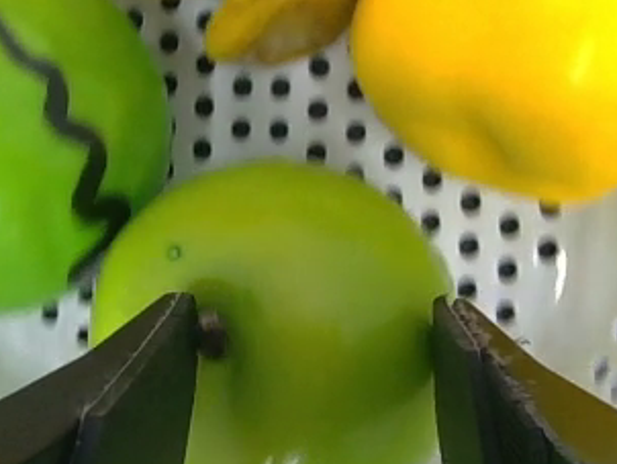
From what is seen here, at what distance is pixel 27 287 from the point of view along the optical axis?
0.561 feet

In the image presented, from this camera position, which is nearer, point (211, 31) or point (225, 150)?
point (211, 31)

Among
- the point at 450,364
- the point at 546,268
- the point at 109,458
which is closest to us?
the point at 109,458

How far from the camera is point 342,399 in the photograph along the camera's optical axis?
0.145 metres

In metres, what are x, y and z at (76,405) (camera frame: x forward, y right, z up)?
(0.092, -0.026, -0.020)

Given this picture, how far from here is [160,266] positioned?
154mm

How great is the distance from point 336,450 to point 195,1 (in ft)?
0.435

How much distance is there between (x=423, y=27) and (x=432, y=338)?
0.200 feet

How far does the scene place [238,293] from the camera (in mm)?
146

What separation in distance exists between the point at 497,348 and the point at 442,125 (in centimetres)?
6.4

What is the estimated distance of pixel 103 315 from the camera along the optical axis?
0.161 meters

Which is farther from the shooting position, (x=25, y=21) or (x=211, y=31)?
(x=211, y=31)

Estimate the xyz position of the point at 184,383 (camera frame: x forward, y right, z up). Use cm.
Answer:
(13.4, -2.1, -2.5)

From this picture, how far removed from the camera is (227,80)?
0.221 metres

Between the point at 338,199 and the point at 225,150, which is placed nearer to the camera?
the point at 338,199

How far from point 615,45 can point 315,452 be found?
93mm

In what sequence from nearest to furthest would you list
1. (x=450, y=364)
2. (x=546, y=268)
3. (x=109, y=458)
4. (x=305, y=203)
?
1. (x=109, y=458)
2. (x=450, y=364)
3. (x=305, y=203)
4. (x=546, y=268)

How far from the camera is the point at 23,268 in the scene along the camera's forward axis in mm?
167

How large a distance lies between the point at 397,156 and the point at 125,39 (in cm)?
8.1

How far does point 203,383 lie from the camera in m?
0.148

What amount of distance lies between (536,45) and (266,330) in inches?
2.88

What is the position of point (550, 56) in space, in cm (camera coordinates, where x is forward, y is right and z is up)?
(14.9, 4.6, 3.3)

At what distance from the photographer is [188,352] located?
0.453 feet
